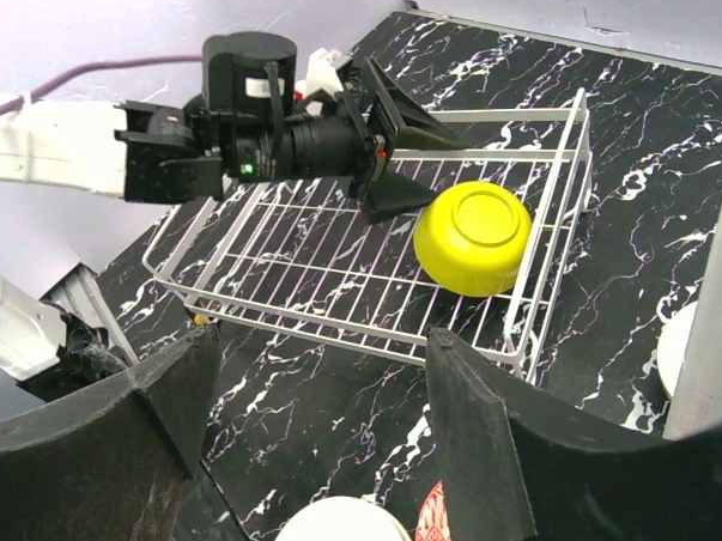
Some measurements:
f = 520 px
| the dish rack at pixel (340,273) depth (millimeters) | 626 |
| depth offset the spot at (638,248) relative to the white bowl at pixel (340,529) (millimeters) | 134 |
| straight-line distance the spot at (600,163) to the dish rack at pixel (340,273) (millimeters) | 318 |
| distant one of the yellow-green bowl at pixel (472,238), the spot at (53,157) | yellow-green bowl at pixel (472,238) |
